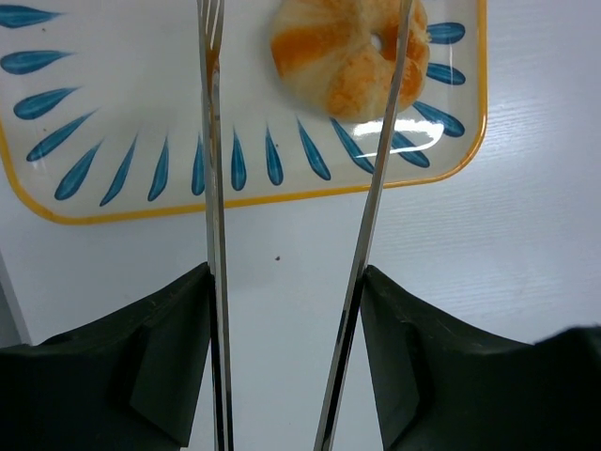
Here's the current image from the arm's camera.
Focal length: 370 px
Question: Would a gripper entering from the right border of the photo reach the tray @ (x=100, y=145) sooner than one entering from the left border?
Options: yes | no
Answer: no

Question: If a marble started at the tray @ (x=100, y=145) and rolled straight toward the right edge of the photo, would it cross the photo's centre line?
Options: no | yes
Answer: yes

